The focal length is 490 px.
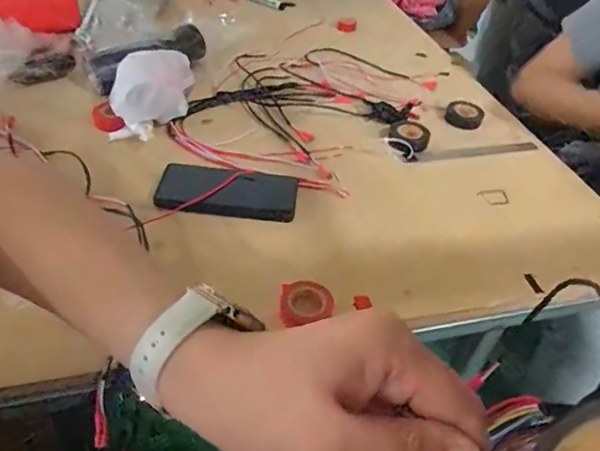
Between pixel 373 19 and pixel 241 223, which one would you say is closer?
pixel 241 223

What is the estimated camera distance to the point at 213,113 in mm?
753

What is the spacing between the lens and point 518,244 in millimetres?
580

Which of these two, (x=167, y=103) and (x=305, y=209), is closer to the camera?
(x=305, y=209)

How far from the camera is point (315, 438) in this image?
6.59 inches

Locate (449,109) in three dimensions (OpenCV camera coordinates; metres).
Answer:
(0.238, -0.185, 0.777)

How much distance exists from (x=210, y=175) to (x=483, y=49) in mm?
1877

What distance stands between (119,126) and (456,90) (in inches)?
22.22

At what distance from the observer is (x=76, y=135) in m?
0.697

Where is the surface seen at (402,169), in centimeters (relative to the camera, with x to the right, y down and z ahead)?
(14.2, -7.8, 67.5)

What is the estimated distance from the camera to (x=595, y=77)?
867mm

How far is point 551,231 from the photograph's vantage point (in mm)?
601

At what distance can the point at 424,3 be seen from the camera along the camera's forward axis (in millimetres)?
1687

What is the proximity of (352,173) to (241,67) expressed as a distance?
0.324m

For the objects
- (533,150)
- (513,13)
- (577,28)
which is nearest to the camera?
(533,150)

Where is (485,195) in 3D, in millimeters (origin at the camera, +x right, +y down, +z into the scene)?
(245, -40, 645)

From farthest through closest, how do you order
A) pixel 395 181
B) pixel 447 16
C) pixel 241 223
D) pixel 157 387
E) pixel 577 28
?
pixel 447 16 → pixel 577 28 → pixel 395 181 → pixel 241 223 → pixel 157 387

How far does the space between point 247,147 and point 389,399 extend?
1.799 ft

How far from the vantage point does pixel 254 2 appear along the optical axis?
1125 mm

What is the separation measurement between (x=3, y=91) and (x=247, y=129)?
40.5 centimetres

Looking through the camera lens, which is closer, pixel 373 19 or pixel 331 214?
pixel 331 214

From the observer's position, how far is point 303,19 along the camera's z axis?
1.071 metres

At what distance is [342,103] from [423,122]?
0.134m
